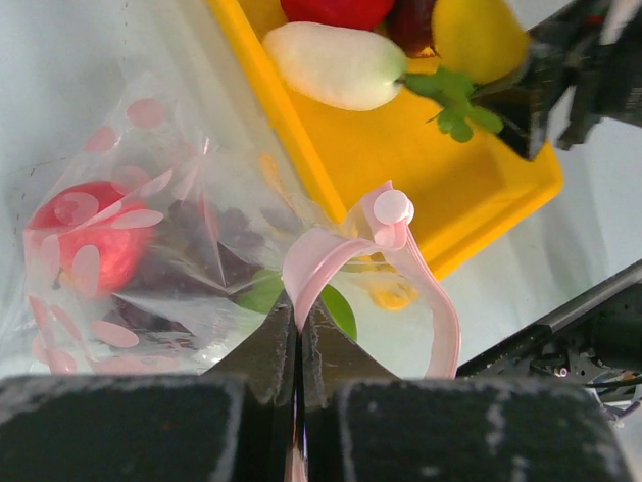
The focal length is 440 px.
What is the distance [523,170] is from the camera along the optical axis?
0.469 m

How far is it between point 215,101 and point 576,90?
0.893 feet

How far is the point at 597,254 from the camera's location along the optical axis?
0.555 m

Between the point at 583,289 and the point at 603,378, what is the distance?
106 millimetres

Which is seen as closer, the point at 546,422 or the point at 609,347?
the point at 546,422

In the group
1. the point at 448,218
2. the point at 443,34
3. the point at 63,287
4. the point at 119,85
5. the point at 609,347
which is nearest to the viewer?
the point at 63,287

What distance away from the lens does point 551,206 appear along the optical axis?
0.529 m

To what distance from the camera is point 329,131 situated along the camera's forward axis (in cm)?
41.8

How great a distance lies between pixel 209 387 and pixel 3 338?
0.361m

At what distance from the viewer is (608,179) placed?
1.869 ft

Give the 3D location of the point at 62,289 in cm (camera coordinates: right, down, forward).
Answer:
(-17.9, 3.4, 29.6)

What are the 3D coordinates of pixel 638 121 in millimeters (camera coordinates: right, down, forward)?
(188, -71, 266)

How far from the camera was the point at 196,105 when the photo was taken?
0.374 metres

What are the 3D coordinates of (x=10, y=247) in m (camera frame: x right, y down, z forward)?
(-0.230, 0.005, 0.315)

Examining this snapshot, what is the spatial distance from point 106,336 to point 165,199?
0.113 m

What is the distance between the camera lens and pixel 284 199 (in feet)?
1.282

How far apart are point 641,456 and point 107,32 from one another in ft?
2.477

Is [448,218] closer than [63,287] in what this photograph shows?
No

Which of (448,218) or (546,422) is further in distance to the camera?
(448,218)

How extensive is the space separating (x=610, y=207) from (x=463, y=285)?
0.831 feet

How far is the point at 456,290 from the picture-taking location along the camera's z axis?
469 mm

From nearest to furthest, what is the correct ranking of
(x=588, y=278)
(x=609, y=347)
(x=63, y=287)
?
(x=63, y=287), (x=609, y=347), (x=588, y=278)

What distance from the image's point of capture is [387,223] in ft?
0.610
